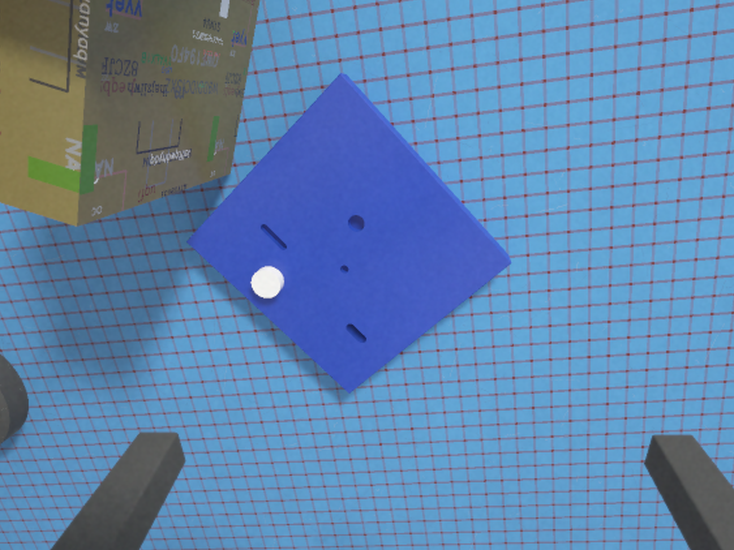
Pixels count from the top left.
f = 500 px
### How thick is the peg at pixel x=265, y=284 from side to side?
Approx. 17 millimeters.

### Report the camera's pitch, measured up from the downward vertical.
Approx. 21°.

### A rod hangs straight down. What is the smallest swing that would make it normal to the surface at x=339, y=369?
Approx. 0°.

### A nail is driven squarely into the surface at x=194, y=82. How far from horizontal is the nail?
Approx. 0°.

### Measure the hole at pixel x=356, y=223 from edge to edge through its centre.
Approx. 9 millimeters.

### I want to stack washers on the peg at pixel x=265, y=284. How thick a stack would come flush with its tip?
Approx. 7 millimeters.

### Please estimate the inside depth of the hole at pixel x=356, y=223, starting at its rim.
Approx. 6 millimeters.

